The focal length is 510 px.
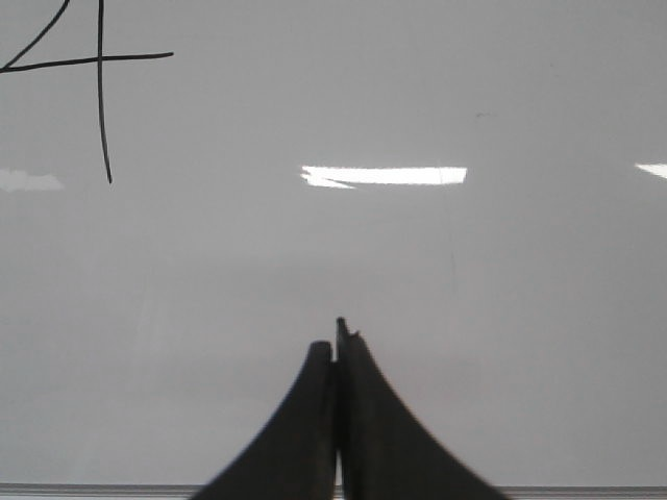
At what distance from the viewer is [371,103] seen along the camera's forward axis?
0.338 metres

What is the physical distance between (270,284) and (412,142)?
134 mm

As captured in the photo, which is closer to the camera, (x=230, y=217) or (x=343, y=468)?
(x=343, y=468)

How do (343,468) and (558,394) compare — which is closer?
(343,468)

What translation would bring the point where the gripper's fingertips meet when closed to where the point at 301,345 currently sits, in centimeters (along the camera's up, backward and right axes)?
(-4.0, -22.9, -2.2)

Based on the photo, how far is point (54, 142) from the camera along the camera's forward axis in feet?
1.127

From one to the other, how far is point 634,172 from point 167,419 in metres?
0.349

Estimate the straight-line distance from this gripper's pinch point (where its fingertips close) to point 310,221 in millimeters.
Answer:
230

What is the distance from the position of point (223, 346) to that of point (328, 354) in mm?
258

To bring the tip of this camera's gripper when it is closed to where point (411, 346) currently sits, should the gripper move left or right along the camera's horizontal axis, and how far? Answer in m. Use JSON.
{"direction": "right", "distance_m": 0.051}

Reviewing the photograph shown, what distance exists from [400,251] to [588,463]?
188 mm

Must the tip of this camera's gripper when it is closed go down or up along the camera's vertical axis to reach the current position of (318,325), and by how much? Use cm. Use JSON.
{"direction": "down", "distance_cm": 2.7}

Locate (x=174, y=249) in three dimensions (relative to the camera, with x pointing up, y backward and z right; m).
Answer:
(-0.008, -0.344, -0.104)

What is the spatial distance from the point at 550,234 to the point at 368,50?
0.170m

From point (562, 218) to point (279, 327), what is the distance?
200 mm

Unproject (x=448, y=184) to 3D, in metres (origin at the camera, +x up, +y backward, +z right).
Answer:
(0.035, -0.339, 0.078)

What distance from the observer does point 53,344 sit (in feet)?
1.146

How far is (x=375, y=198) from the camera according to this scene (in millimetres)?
340

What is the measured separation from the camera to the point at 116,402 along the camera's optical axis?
35.0 centimetres

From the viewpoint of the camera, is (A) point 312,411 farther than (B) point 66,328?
No

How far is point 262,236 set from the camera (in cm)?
34.3

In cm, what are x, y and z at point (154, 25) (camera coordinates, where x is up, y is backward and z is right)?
(13.9, -33.9, -11.5)

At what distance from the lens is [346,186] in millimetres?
340

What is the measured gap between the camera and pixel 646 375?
0.341m

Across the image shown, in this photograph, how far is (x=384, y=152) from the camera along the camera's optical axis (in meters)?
0.339
